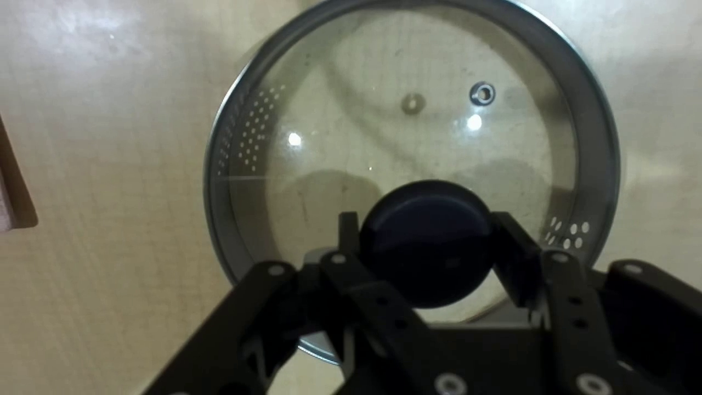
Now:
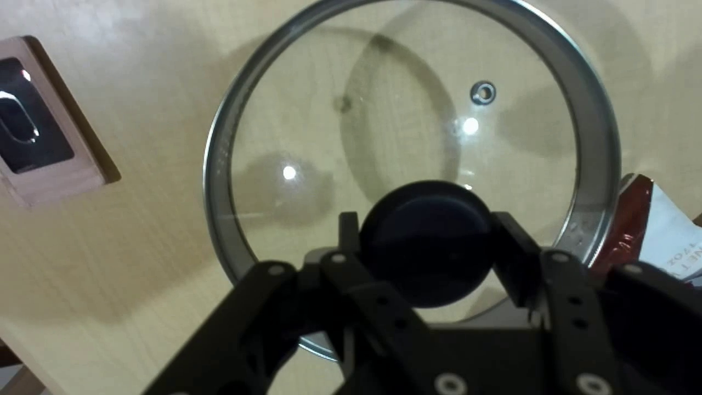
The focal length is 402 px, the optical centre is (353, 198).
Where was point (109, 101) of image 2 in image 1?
[47, 124]
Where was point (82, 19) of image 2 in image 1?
[37, 14]
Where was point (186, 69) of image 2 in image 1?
[160, 103]
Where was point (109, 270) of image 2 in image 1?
out of view
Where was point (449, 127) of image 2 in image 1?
moved
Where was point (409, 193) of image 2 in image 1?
on the gripper
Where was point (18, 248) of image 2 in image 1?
out of view
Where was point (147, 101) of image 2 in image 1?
[98, 133]
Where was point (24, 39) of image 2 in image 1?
out of view
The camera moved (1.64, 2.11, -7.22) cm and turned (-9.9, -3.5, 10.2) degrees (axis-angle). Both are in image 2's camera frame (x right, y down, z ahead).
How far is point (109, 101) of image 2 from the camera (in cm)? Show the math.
In image 1: (47, 124)
Lens distortion: small
Corrected for the turn = (47, 124) rotated by (9.9, 3.5, -10.2) degrees = (60, 109)
Parallax in x = 60 − 109 = -49 px
Pixels from centre = 60 − 353 = -293 px
Depth = (focal length × move right − pixels from centre × move ahead) / parallax = (402 × 1.64 − (-293) × (-7.22)) / (-49) = (659.28 − 2115.46) / (-49) = -1456.18 / (-49) = 29.7 cm
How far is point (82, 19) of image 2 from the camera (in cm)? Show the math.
In image 1: (37, 14)
Lens distortion: small
Corrected for the turn = (37, 14) rotated by (9.9, 3.5, -10.2) degrees = (16, -4)
Parallax in x = 16 − 82 = -66 px
Pixels from centre = 16 − 353 = -337 px
Depth = (focal length × move right − pixels from centre × move ahead) / parallax = (402 × 1.64 − (-337) × (-7.22)) / (-66) = (659.28 − 2433.14) / (-66) = -1773.86 / (-66) = 26.9 cm
